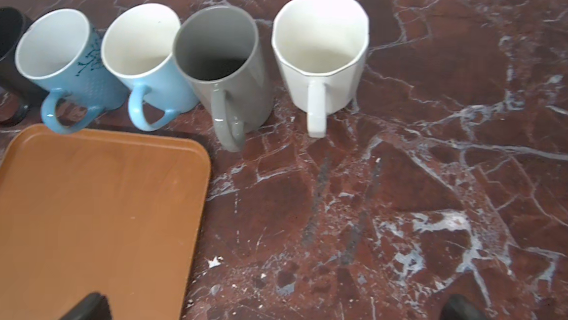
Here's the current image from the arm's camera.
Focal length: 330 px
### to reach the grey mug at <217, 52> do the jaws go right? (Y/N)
N

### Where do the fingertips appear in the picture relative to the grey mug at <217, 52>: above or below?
In the picture, the fingertips are below the grey mug at <217, 52>.

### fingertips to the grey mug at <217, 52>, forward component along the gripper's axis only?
The approach depth from the fingertips to the grey mug at <217, 52> is about 28.6 centimetres.

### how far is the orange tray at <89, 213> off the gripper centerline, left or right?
The sideways correction needed to align the end effector with the orange tray is 19.9 centimetres left.

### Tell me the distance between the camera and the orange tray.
Along the camera's viewing axis, the orange tray is 37.6 centimetres out.

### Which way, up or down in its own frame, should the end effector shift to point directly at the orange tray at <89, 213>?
To aim directly at the orange tray at <89, 213>, the end effector must shift, in its own frame, down.

